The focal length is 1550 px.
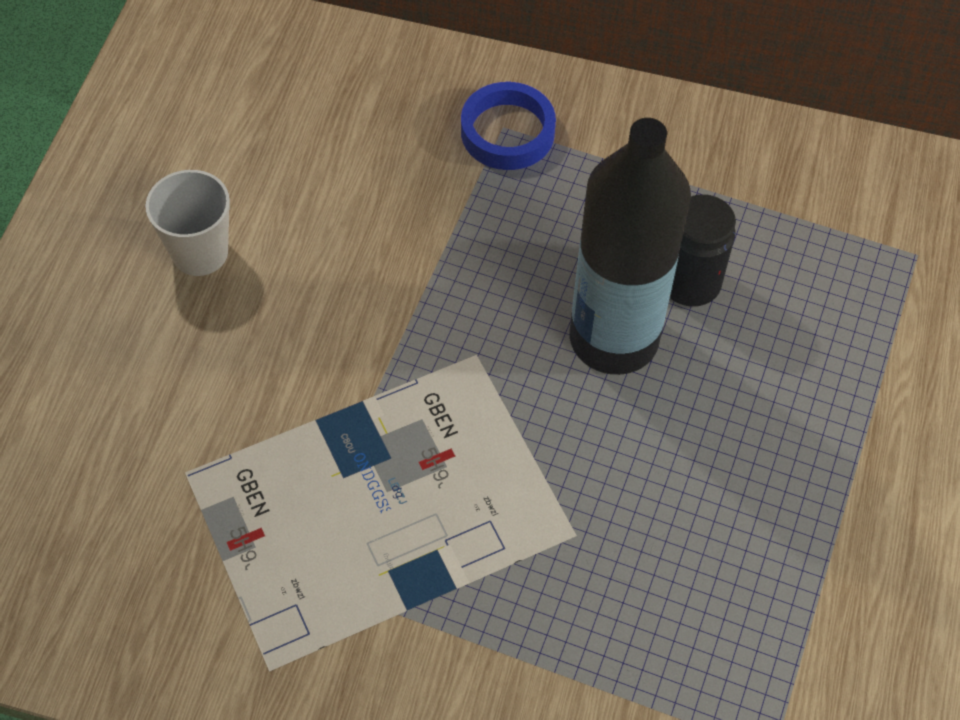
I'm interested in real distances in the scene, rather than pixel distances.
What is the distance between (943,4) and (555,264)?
58.2 centimetres

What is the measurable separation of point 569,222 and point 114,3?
1.287 m

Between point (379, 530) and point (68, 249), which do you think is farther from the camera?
point (68, 249)

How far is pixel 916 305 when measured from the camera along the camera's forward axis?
5.020 ft

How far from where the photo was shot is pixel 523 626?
4.443ft

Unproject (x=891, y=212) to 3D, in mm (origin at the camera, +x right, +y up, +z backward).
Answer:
(421, 151, -1587)

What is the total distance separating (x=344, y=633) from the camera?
134.8 cm

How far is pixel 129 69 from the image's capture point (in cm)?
167.2

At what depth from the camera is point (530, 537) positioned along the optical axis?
1397mm

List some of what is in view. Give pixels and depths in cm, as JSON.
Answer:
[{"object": "bottle", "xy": [628, 252], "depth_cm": 130.9}]

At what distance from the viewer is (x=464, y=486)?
1.422 m

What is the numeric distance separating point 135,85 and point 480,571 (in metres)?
0.669

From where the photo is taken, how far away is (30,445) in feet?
4.720

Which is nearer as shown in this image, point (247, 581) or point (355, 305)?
point (247, 581)

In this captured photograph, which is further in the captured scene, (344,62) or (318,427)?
(344,62)

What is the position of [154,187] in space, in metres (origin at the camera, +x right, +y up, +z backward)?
(-0.312, 0.166, -1.488)

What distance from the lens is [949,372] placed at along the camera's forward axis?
58.71 inches

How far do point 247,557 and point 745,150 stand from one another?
0.672m
